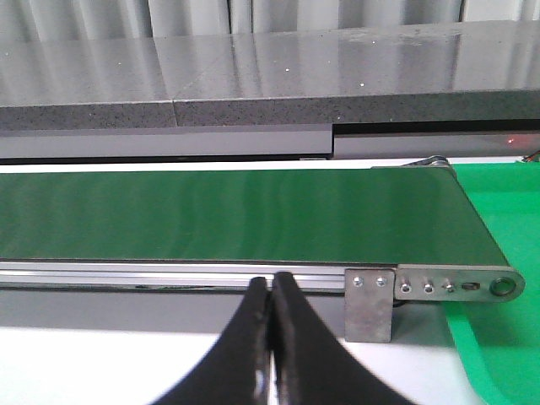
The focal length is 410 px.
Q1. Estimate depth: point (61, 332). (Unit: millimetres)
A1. 344 mm

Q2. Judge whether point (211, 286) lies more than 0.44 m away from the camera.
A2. no

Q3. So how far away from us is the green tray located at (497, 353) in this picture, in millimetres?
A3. 296 mm

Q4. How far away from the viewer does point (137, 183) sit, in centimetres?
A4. 41.6 cm

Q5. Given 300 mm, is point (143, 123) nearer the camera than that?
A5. no

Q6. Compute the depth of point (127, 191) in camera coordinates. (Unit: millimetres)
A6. 403 mm

